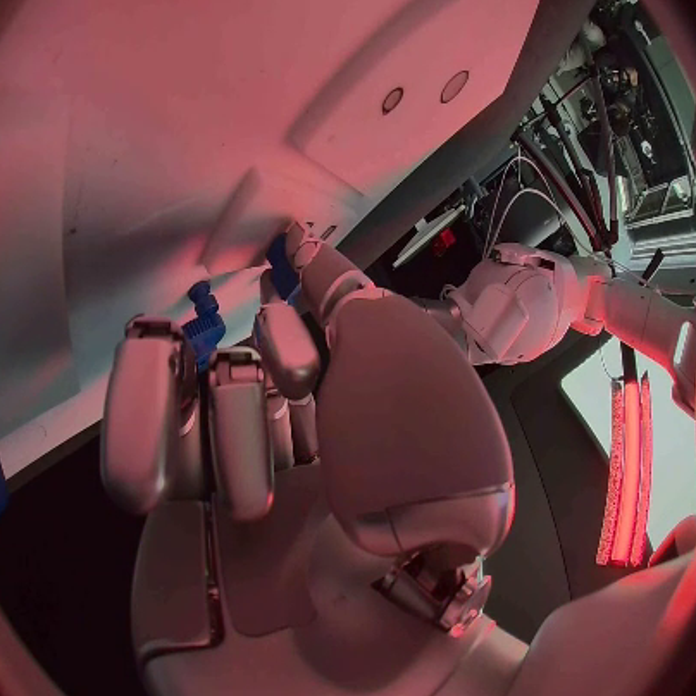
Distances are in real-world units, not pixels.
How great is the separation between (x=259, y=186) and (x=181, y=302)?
0.254 ft

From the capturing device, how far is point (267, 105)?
5.5 cm

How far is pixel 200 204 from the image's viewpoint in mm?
70

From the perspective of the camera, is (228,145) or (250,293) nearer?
(228,145)

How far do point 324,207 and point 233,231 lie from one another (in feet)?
0.211

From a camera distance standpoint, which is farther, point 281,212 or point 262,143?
point 281,212

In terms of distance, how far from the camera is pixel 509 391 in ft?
7.332

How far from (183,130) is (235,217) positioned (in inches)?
1.74

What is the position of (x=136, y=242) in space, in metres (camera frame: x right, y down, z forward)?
(-0.075, -0.029, 0.058)

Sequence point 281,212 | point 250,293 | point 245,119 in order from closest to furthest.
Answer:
point 245,119
point 281,212
point 250,293

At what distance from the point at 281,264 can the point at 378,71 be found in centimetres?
9.0

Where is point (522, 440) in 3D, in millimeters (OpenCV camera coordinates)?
(1559, 675, 1700)

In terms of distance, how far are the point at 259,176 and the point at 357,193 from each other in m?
0.094

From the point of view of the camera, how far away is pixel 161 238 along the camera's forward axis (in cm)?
6.7

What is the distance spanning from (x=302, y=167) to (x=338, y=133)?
0.022 metres

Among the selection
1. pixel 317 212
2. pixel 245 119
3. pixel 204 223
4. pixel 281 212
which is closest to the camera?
pixel 245 119

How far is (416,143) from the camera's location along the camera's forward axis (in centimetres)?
13.8

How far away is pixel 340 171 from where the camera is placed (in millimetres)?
108

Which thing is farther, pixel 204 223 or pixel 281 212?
pixel 281 212

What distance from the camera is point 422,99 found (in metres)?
0.090

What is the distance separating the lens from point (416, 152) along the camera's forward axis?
15.3 centimetres

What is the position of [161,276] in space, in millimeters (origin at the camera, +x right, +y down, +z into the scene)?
(-86, -25, 83)

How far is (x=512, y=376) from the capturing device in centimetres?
235.6
